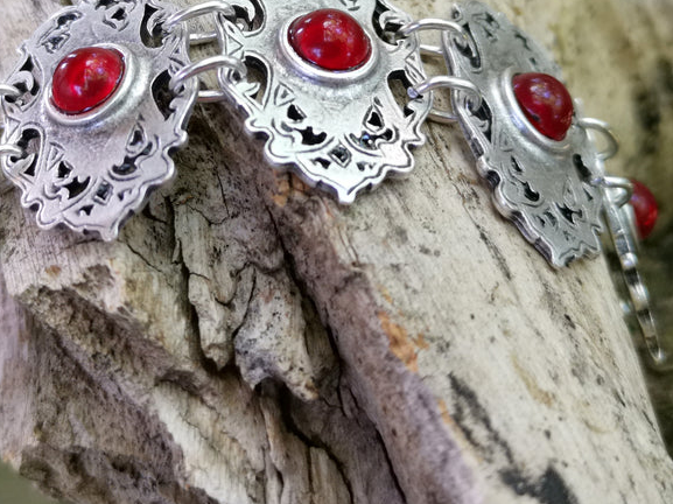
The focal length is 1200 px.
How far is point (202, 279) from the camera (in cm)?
11.0
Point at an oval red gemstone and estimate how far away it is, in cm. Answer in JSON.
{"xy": [330, 40], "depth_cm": 10.9}
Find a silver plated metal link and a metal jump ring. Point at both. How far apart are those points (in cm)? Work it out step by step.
Silver plated metal link: at (517, 146), depth: about 11.4 cm
Metal jump ring: at (436, 27), depth: about 11.5 cm
Offset across the image: about 1.4 cm
Depth offset = 11.5 - 11.4 = 0.1 cm
Straight-line distance = sqrt(offset across the image^2 + depth offset^2) = sqrt(1.4^2 + 0.1^2) = 1.4 cm
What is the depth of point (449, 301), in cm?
10.5
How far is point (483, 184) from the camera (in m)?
0.113
